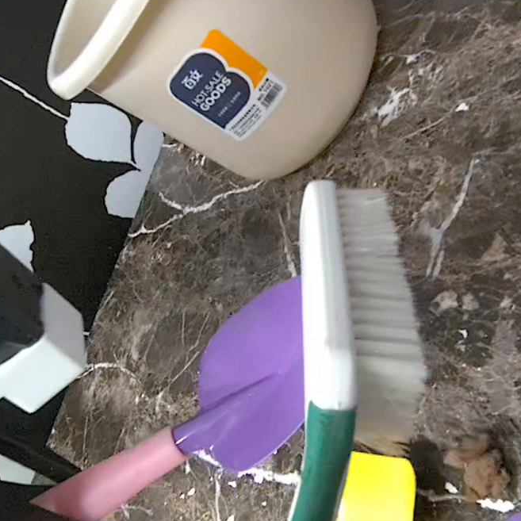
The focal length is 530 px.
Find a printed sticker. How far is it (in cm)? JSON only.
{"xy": [224, 86], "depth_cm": 35.1}
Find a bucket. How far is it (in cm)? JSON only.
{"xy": [218, 13], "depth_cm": 31.9}
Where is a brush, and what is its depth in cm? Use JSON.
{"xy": [366, 373], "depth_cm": 11.1}
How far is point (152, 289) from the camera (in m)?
0.574
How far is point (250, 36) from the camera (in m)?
0.335
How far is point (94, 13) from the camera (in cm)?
43.1
